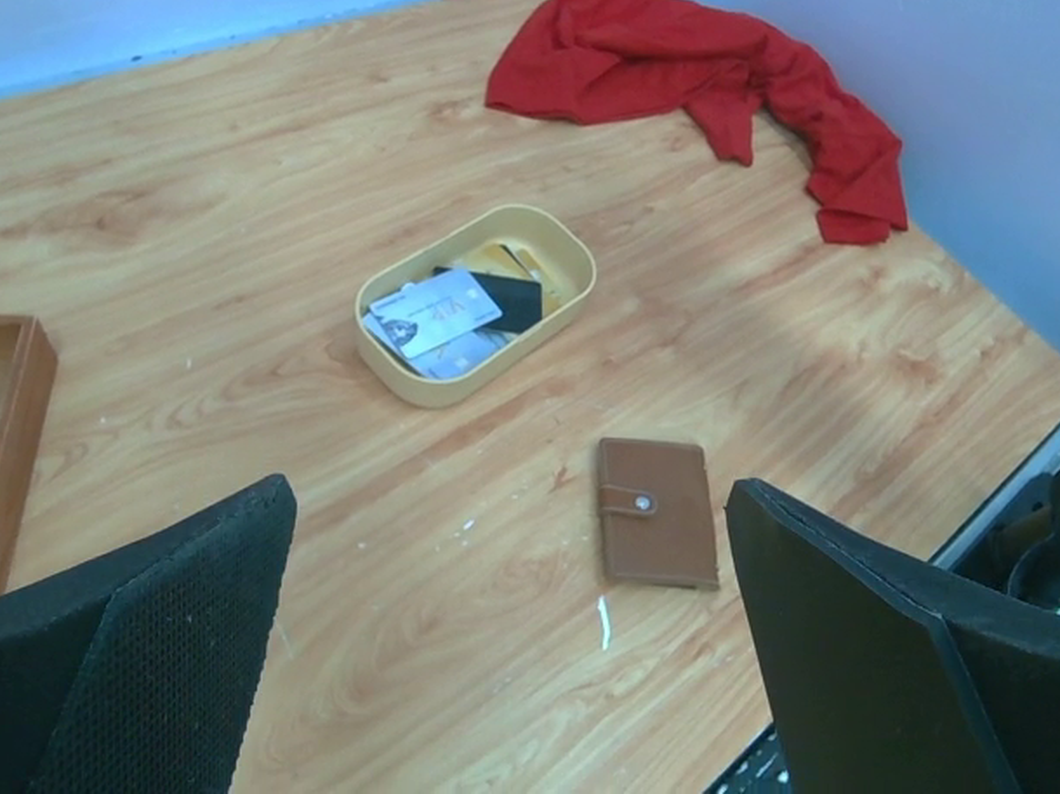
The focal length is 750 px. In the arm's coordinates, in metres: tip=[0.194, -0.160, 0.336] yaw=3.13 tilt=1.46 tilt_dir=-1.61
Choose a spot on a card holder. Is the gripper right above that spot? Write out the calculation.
Card holder: at (654, 508)
Going straight down, the gripper lands at: (392, 731)
Offset right in the picture ≈ 0.160 m
Offset up in the picture ≈ 0.145 m
Picture right, in the arm's axes = (cos(yaw), sin(yaw)) = (cos(3.13), sin(3.13)) = (-1.000, 0.012)
Picture up, in the arm's axes = (-sin(yaw), cos(yaw)) = (-0.012, -1.000)
Move = offset right × picture right + offset up × picture up = 0.160 × (-1.000, 0.012) + 0.145 × (-0.012, -1.000) = (-0.162, -0.143) m
Goal = tip + move = (0.194, -0.160) + (-0.162, -0.143) = (0.032, -0.303) m
Length of the move = √((-0.162)² + (-0.143)²) = 0.216 m
Lined up (within 0.02 m)? 0.216 ≥ 0.02, so no
